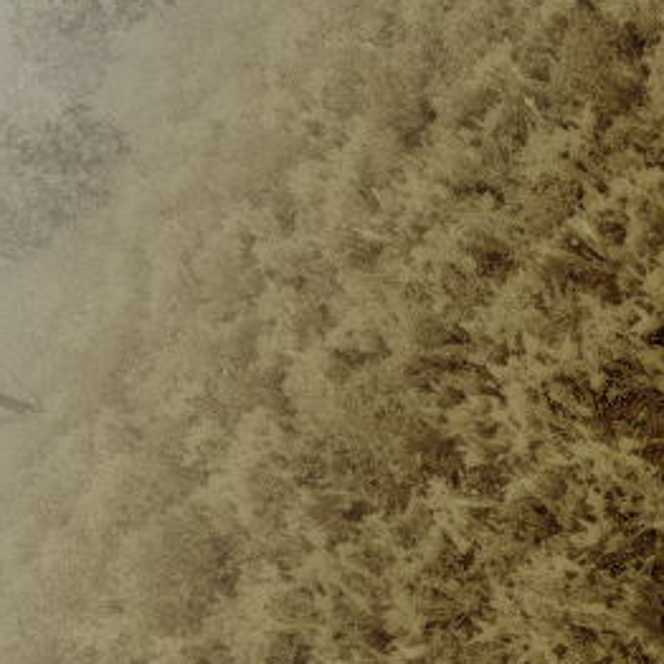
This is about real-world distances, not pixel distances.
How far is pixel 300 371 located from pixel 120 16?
11.6m

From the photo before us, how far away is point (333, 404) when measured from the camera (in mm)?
5369

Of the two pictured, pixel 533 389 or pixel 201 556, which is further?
pixel 201 556

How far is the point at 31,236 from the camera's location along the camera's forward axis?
17369 mm

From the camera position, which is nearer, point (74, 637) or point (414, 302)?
point (414, 302)

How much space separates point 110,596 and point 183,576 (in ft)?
4.55

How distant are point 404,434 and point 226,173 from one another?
4794 millimetres

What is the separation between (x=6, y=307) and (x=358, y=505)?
40.3 ft

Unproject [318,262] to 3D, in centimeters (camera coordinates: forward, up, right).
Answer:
(697, 62, -8)

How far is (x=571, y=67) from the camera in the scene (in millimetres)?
4454

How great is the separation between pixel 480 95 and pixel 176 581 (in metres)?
4.25

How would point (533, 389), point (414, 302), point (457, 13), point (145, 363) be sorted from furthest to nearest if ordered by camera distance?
point (145, 363), point (457, 13), point (414, 302), point (533, 389)

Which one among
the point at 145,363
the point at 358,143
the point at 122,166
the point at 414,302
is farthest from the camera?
the point at 122,166

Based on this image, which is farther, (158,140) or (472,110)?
(158,140)

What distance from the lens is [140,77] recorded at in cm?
1728

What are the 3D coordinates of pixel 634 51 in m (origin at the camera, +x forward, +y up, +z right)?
(5.06, 1.88, 2.03)

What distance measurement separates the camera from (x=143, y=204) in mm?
11847

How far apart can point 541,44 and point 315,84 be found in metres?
3.15

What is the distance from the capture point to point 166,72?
14.2 metres

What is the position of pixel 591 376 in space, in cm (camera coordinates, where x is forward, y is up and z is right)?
(396, -21, 132)

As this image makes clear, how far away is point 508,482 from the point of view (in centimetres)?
450

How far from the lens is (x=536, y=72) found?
222 inches

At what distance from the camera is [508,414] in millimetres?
3965
